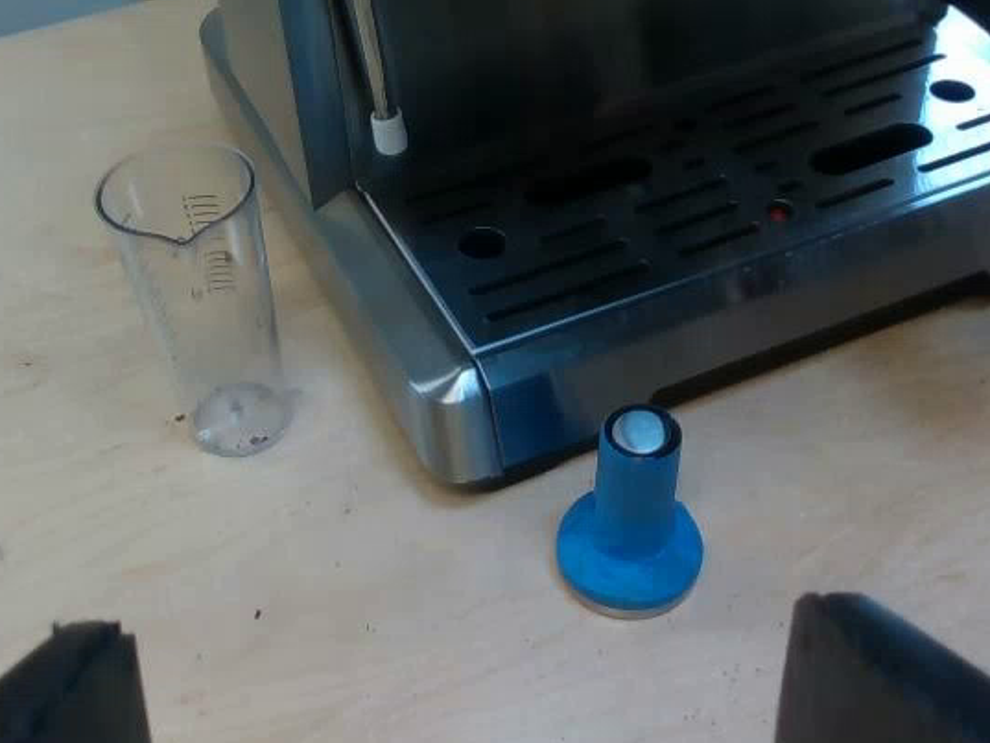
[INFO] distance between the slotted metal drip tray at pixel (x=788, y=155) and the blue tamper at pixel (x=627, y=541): 19.2 centimetres
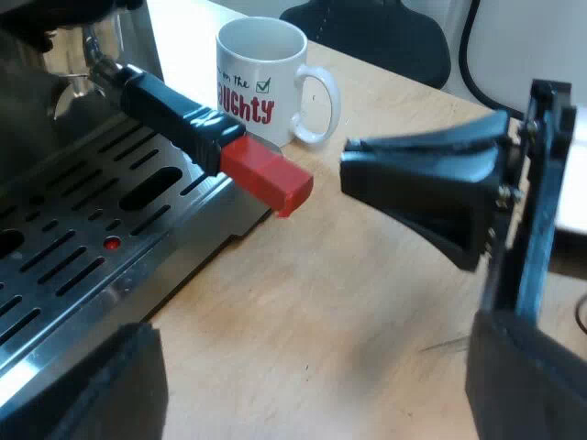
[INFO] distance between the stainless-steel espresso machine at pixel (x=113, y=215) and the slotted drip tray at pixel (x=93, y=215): 1.4 centimetres
